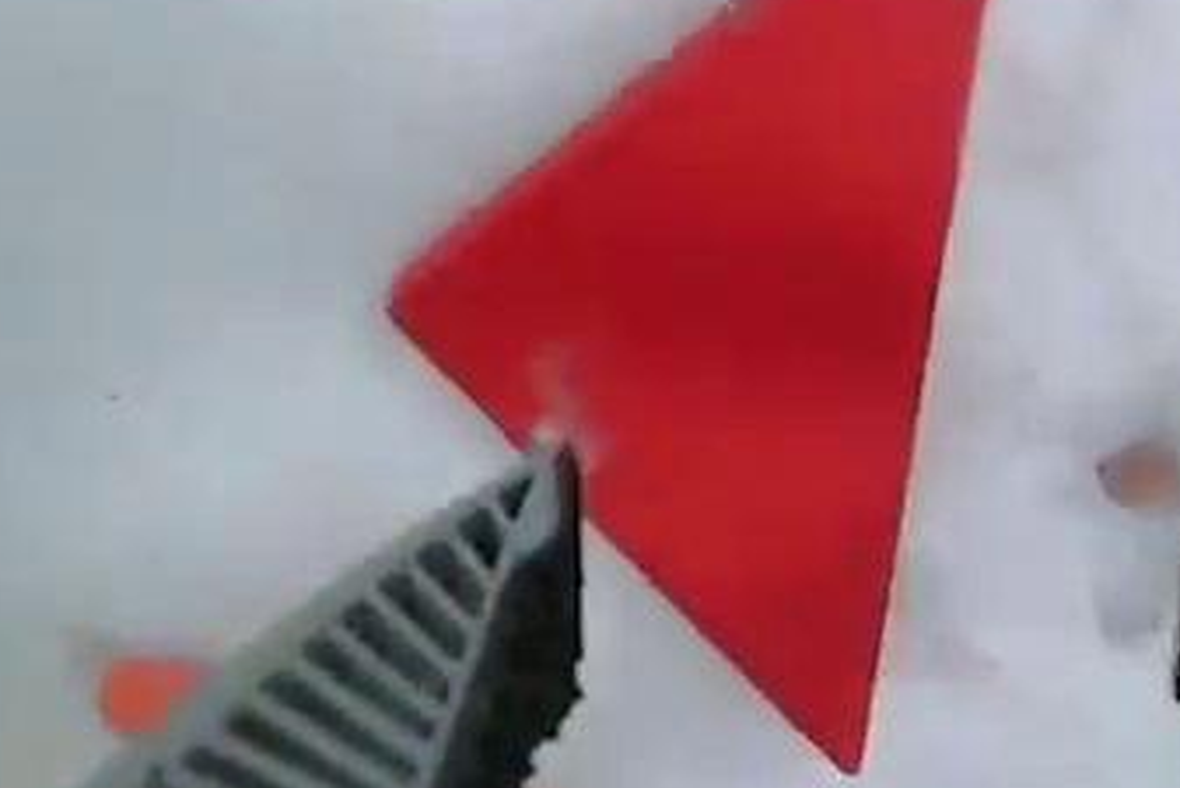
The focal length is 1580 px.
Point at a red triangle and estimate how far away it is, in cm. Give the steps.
Location: (698, 288)
Endpoints: (477, 213), (937, 289)
Span in pixels = √((937 - 477)² + (289 - 213)²) = 466 px
True span ≈ 4.4 cm
Depth = focal length · true span / span in pixels = 1580 · 4.4 / 466 = 14.9 cm
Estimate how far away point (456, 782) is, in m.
0.093
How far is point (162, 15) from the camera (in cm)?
13.7
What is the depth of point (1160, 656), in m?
0.167
